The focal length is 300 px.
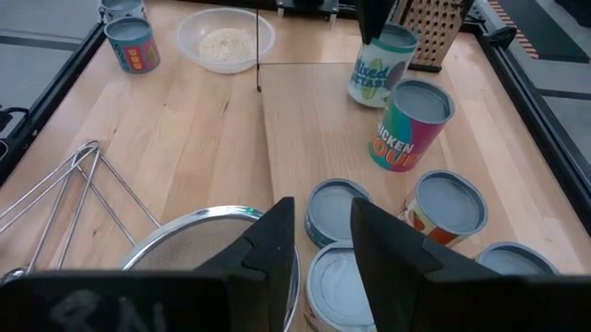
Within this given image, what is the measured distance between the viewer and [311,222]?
282mm

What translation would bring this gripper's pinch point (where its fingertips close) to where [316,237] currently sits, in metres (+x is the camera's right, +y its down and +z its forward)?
(0.010, 0.049, 0.177)

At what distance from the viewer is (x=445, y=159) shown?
1.393 feet

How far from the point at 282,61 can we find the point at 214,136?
204 millimetres

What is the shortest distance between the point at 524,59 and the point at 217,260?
3.149m

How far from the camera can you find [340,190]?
0.303 meters

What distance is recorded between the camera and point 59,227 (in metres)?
0.318

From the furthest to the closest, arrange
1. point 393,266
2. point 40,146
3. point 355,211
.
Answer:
point 40,146 → point 355,211 → point 393,266

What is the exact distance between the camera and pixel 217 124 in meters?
0.426

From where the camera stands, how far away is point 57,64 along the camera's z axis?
0.461 meters

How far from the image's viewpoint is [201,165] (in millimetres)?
382

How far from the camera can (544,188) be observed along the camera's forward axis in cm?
41.1

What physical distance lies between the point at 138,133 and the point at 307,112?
22.9 centimetres

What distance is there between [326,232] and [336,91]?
223 mm

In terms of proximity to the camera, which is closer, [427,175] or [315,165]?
[427,175]

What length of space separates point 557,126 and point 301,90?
39.7 centimetres

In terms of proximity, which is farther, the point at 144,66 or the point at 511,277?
the point at 144,66

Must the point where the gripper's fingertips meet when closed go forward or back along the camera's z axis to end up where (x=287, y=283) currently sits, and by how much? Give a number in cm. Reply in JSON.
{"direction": "back", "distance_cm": 2.4}

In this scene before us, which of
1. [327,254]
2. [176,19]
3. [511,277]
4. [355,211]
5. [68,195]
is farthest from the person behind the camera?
[176,19]

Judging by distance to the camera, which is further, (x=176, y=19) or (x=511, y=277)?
(x=176, y=19)

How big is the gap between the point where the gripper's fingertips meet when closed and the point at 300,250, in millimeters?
192

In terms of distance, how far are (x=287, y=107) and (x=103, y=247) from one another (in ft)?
0.865

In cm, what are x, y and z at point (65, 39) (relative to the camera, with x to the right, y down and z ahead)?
(-159.1, -88.3, 206.3)

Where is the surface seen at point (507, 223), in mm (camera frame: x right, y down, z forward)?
(265, 71, 371)

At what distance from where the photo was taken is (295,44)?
562 mm

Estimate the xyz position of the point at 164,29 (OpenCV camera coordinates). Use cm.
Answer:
(-24.0, -25.3, 55.3)

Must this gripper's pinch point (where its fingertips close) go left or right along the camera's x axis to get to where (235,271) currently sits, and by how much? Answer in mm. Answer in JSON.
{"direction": "left", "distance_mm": 22}
